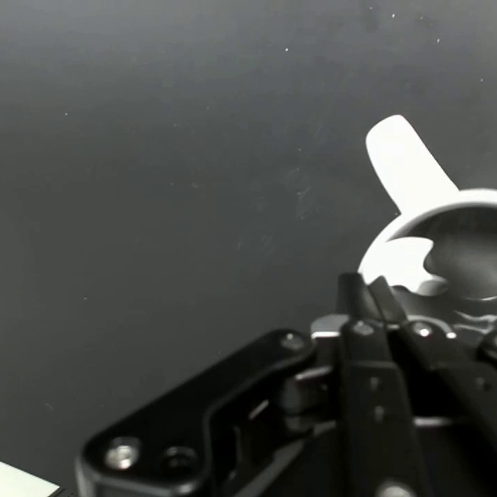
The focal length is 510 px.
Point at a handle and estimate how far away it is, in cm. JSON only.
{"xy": [414, 180], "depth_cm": 29.5}
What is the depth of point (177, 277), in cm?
37.8
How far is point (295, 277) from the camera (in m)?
0.342
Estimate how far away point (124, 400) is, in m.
0.423
